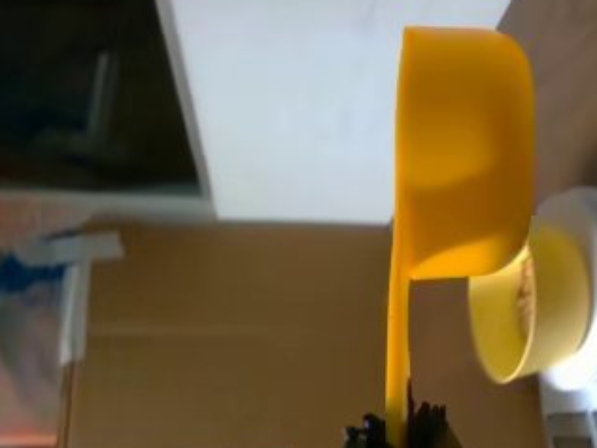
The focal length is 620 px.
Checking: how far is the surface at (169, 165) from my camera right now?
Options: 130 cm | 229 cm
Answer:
130 cm
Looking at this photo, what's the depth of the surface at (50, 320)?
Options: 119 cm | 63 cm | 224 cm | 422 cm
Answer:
119 cm
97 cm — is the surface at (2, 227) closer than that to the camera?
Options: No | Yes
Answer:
No
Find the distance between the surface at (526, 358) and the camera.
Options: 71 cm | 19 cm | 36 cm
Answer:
36 cm
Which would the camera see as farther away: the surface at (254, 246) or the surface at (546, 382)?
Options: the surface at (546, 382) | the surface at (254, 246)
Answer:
the surface at (254, 246)
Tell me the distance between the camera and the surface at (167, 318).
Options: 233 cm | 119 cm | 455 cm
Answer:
119 cm
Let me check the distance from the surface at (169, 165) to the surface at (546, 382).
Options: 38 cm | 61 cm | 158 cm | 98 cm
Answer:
98 cm
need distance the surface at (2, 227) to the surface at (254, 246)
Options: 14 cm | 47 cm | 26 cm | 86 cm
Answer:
47 cm
